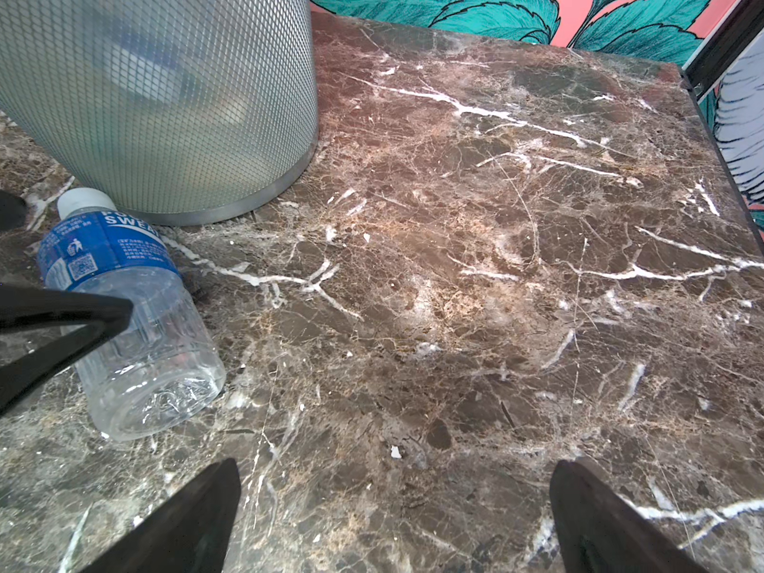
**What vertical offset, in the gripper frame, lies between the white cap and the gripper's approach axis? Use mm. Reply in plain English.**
From the hand camera's perspective, the white cap is offset from the gripper centerline by 48 mm up.

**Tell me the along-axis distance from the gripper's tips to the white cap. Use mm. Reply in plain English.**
Along where the gripper points, the separation between its tips and the white cap is 149 mm.

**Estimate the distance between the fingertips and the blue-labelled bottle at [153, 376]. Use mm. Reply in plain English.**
The blue-labelled bottle lies roughly 147 mm from the fingertips.

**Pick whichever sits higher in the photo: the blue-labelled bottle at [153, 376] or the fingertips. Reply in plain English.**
In the photo, the blue-labelled bottle at [153, 376] appears higher than the fingertips.

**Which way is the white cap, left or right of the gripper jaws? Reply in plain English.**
Relative to the gripper, the white cap is on the left.

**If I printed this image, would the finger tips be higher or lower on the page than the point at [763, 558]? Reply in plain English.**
The finger tips are higher in the image.

